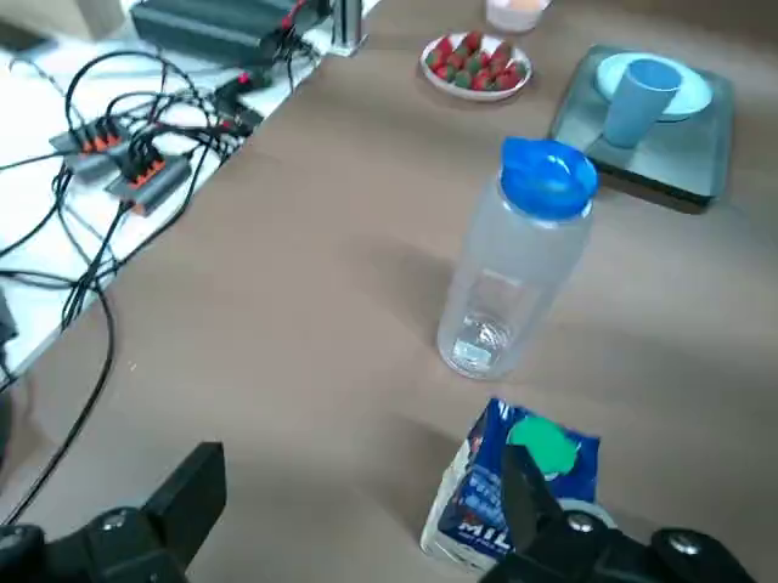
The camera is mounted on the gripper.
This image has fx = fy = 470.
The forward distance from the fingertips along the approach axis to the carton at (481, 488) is 9.4 cm.
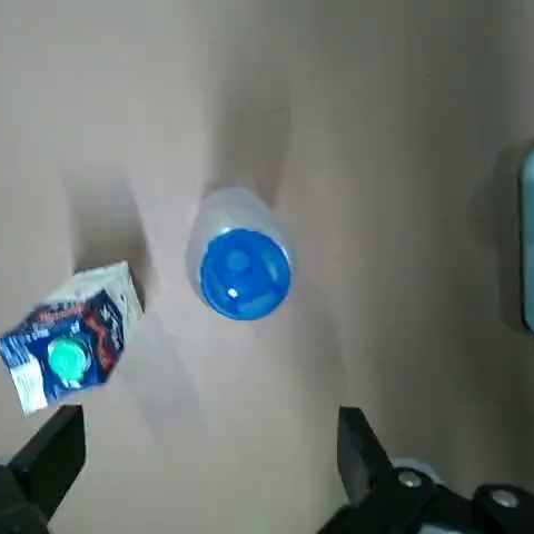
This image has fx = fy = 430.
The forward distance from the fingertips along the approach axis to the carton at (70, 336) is 20.2 cm.
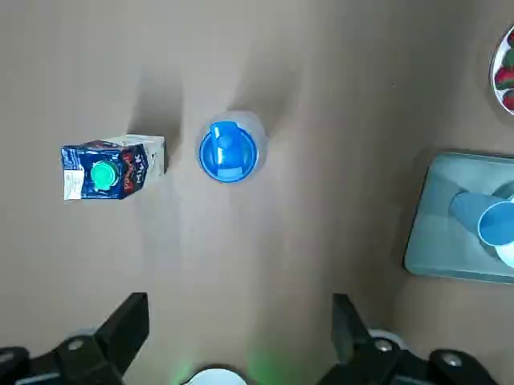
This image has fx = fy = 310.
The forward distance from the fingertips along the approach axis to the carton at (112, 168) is 26.9 cm.
